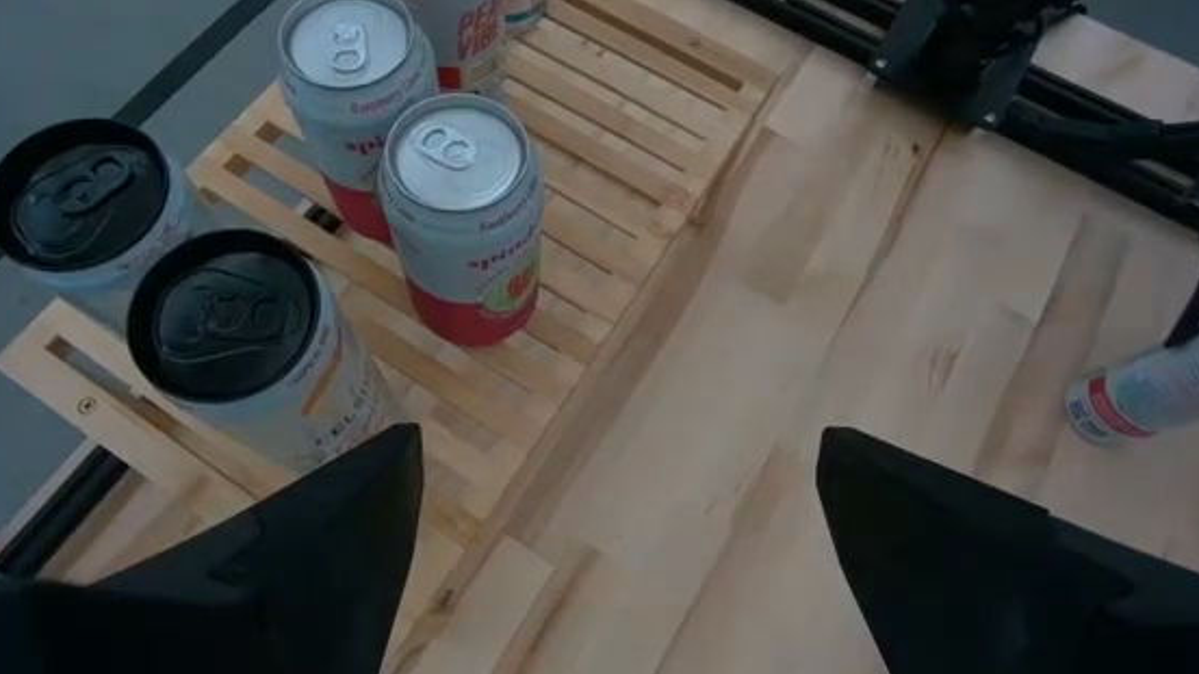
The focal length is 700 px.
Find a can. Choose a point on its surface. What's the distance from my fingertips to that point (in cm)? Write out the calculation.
Where the fingertips would meet: pixel (631, 464), depth ≈ 11.0 cm
Can: pixel (458, 174), depth ≈ 26.1 cm
Forward = object depth − fingertip depth = 26.1 − 11.0 = 15.1 cm
Right of the fingertips ≈ -5.0 cm
Down from the fingertips ≈ -8.1 cm
Distance = √(forward² + right² + down²) = √(15.1² + (-5.0)² + (-8.1)²) = 17.8 cm
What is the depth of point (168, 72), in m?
1.645
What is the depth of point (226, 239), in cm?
21.0
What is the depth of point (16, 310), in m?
1.428
